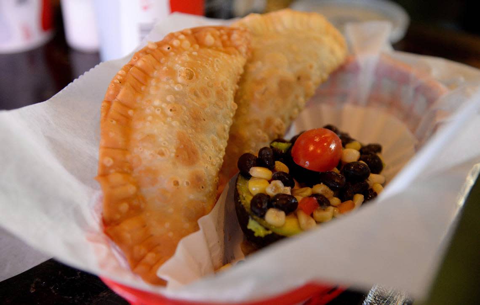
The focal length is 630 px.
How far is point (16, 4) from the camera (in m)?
0.47
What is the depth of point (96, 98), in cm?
33.7
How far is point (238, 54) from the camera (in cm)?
36.3
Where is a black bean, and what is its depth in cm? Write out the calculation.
Pixel: (356, 171)
Edges: (342, 171), (369, 171)
Size in the image = 369 - 342 = 27 px
True size ≈ 1.5 cm
Distance = focal length * true size / size in the image = 630 * 1.5 / 27 = 35.0 cm
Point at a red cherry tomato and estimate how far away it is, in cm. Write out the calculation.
Pixel: (317, 149)
Edges: (292, 152), (341, 147)
Size in the image = sqrt((341 - 292)^2 + (152 - 147)^2) = 49 px
True size ≈ 2.6 cm
Distance = focal length * true size / size in the image = 630 * 2.6 / 49 = 33.4 cm
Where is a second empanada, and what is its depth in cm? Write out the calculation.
Pixel: (279, 76)
Edges: (219, 192), (314, 13)
Size in the image = sqrt((314 - 219)^2 + (192 - 13)^2) = 203 px
True size ≈ 12.6 cm
Distance = focal length * true size / size in the image = 630 * 12.6 / 203 = 39.1 cm
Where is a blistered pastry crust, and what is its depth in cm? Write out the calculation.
Pixel: (167, 140)
Edges: (131, 266), (200, 28)
Size in the image = sqrt((200 - 131)^2 + (266 - 28)^2) = 248 px
True size ≈ 12.6 cm
Distance = focal length * true size / size in the image = 630 * 12.6 / 248 = 32.0 cm
